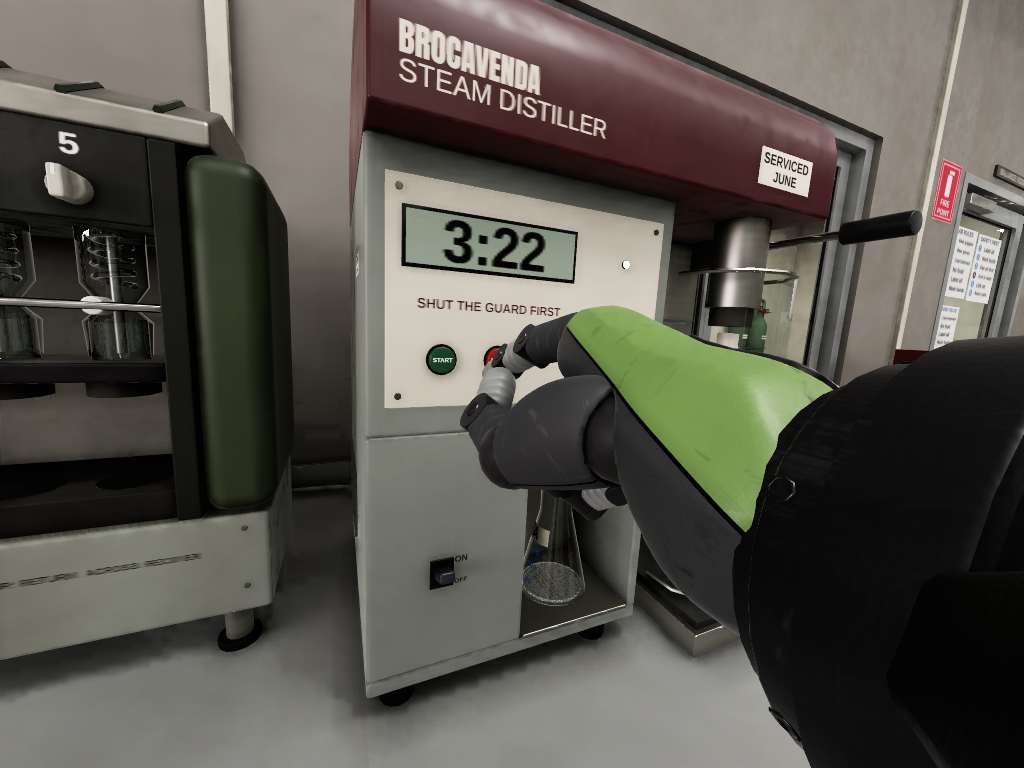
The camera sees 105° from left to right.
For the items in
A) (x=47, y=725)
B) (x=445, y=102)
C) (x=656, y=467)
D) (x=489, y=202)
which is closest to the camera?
(x=656, y=467)

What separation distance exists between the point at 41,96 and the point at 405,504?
42.7 cm

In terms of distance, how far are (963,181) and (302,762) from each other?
287.7 cm

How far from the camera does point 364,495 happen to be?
328 mm

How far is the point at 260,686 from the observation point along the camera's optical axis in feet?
1.273

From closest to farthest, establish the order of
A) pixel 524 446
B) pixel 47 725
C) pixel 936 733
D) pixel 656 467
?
pixel 936 733 < pixel 656 467 < pixel 524 446 < pixel 47 725

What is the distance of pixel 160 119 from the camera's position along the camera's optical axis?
333 millimetres

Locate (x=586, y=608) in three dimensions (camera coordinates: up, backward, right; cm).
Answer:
(-25.7, -44.8, 8.5)

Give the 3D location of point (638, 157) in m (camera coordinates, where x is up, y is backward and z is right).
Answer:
(0.189, -0.326, 0.105)

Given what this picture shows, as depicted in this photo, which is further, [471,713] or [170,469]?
[170,469]

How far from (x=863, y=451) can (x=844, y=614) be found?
0.053ft

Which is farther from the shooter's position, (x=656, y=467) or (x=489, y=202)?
(x=489, y=202)

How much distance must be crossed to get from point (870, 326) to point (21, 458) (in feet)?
7.796

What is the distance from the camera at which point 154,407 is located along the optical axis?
46.2 cm

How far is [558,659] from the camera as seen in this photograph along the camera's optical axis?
437 millimetres

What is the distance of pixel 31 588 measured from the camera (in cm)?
34.5

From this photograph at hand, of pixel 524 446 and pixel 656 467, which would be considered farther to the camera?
pixel 524 446

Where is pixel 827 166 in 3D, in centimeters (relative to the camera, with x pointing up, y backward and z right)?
(23.4, -42.2, 34.0)

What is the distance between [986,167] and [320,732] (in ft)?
10.070

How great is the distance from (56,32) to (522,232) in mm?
866

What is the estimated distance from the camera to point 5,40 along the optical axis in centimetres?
58.5

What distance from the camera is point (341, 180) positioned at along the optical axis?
78.7 cm

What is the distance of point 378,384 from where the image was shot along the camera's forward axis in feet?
1.015
